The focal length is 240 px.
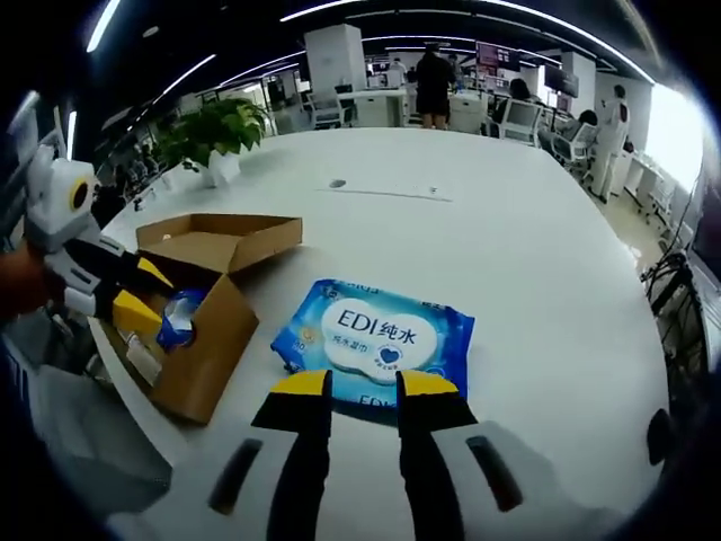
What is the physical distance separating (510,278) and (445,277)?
0.096 meters

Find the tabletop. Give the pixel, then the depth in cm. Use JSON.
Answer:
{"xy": [506, 224], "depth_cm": 35.6}

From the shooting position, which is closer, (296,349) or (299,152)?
(296,349)

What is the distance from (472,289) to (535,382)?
0.142 meters

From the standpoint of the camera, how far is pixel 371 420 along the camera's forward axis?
0.183 meters

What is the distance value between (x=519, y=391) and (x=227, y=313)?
313 mm

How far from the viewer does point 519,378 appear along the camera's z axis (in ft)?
0.605

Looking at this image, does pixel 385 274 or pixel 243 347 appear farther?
pixel 385 274

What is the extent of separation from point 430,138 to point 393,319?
0.767m

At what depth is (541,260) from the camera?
0.948 ft

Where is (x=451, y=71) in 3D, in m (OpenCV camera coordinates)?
(0.957, -2.075, 1.754)

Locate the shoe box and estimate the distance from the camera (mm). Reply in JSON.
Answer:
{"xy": [214, 304], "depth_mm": 201}

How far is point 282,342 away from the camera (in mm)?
204

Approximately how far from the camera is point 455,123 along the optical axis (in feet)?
7.666

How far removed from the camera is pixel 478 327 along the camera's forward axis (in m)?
0.236

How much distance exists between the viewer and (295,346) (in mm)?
207

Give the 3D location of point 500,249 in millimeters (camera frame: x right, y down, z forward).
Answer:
(212, -25, 316)

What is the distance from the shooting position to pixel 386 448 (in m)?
0.163

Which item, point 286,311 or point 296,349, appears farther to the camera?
point 286,311
